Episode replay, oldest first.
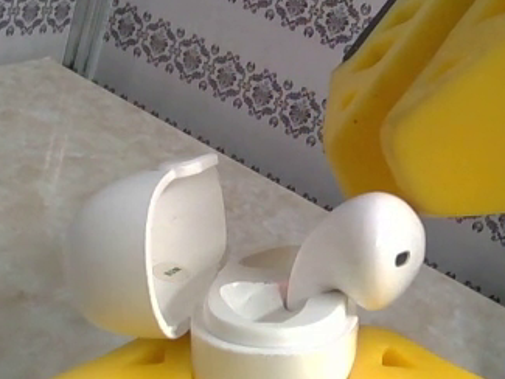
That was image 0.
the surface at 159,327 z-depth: 78 mm
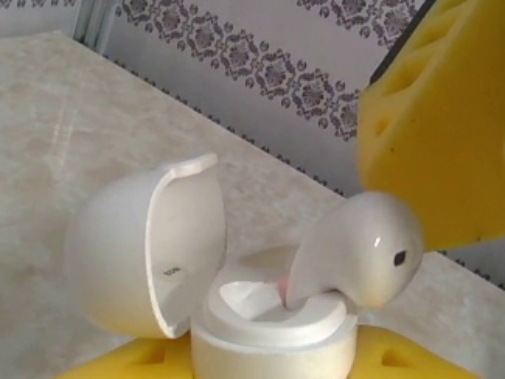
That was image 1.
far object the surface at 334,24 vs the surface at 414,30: The surface at 334,24
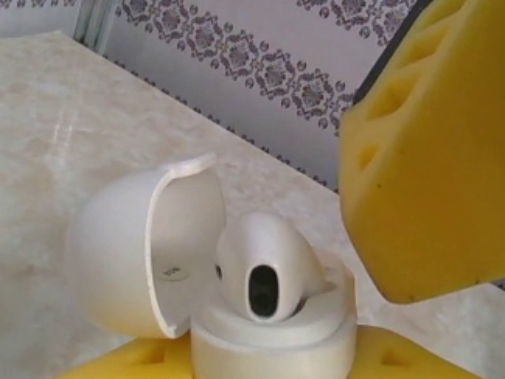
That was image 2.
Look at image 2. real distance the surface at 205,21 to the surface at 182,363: 810 mm
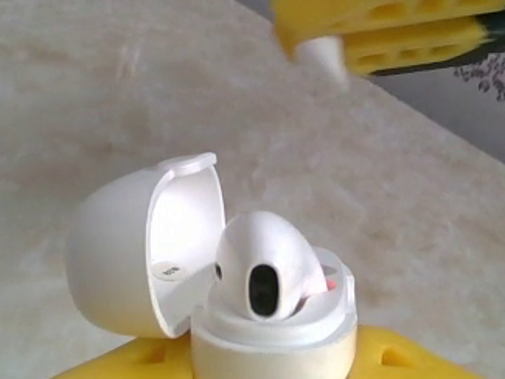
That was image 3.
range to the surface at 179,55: 604 mm
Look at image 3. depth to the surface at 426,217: 527 mm
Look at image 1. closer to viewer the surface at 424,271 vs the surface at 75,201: The surface at 75,201
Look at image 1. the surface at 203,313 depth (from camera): 77 mm
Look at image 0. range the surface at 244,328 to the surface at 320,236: 18 mm
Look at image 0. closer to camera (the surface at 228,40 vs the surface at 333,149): The surface at 333,149
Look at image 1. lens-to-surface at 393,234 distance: 79 mm
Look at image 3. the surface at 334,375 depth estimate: 73 mm
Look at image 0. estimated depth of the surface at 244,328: 72 mm
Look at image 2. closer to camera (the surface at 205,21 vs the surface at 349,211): The surface at 349,211
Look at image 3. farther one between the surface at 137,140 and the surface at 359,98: The surface at 359,98
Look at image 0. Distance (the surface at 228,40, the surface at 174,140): 165 mm
